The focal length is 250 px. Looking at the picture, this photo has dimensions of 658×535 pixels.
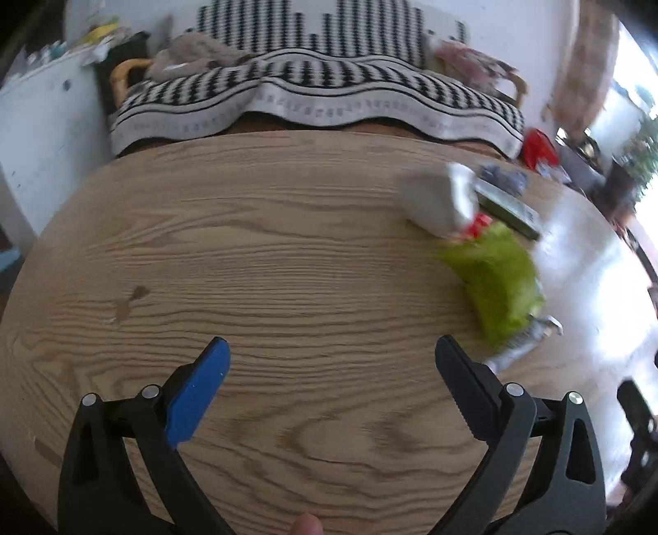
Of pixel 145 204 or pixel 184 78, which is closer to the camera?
pixel 145 204

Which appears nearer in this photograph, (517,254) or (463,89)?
(517,254)

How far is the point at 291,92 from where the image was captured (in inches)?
24.16

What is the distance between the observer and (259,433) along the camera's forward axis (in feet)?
0.366

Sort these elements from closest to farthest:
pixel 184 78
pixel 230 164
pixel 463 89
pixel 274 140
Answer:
pixel 230 164
pixel 274 140
pixel 184 78
pixel 463 89

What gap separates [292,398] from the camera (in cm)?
12.6

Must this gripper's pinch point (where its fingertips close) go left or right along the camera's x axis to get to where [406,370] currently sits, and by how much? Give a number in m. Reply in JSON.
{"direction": "right", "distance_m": 0.047}

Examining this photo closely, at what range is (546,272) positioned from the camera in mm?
198

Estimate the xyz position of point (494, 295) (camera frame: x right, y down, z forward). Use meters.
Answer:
(0.107, 0.018, 0.139)

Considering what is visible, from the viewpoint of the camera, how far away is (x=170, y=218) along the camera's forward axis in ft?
0.680

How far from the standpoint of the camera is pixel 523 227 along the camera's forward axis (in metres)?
0.224

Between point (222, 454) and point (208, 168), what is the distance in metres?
0.287

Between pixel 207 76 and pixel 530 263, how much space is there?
948mm

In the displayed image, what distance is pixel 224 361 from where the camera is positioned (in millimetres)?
101

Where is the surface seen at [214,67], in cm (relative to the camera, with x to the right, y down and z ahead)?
(-43.2, -74.6, 65.3)

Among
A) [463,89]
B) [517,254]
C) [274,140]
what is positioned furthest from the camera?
[463,89]

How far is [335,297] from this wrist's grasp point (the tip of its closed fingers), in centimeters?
4.1

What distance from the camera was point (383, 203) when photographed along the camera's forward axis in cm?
23.6

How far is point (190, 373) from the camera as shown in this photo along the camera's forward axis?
0.247 ft

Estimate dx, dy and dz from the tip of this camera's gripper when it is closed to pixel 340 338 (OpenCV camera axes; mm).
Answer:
(7, 9, 20)

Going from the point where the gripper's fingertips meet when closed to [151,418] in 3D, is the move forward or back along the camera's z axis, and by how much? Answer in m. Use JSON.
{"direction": "back", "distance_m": 0.081}

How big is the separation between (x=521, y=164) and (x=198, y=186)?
7.413 ft

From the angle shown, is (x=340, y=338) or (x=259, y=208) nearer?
(x=340, y=338)

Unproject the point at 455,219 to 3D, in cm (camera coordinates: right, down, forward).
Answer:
(9.7, -3.7, 17.7)

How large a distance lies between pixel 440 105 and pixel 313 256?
82.1 cm

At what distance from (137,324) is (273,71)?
795 millimetres

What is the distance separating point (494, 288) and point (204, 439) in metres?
0.198
